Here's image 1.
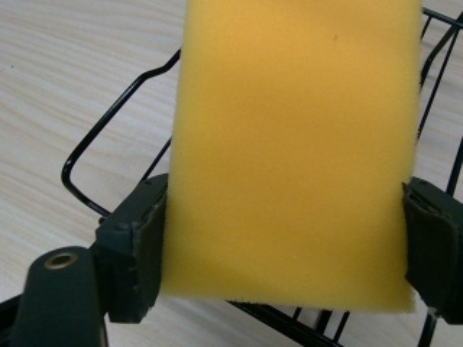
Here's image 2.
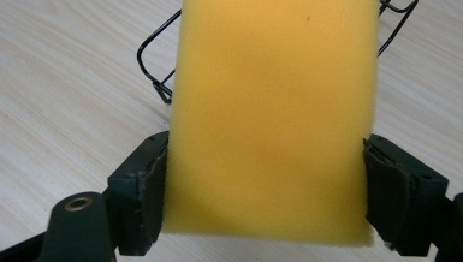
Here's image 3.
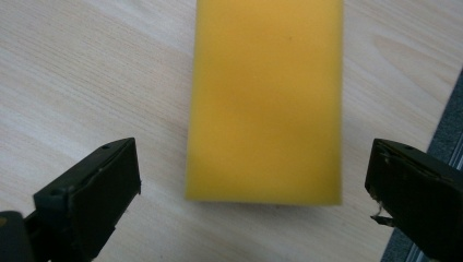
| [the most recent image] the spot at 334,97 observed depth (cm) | 11.0 |
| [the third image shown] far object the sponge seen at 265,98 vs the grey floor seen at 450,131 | grey floor |
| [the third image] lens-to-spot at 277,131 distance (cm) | 10.4 |
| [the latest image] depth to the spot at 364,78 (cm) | 14.3 |
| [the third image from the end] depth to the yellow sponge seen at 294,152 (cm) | 8.6 |
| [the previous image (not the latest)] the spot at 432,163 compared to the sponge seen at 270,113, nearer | sponge seen at 270,113 |
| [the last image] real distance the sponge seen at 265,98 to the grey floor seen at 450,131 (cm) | 103.5 |
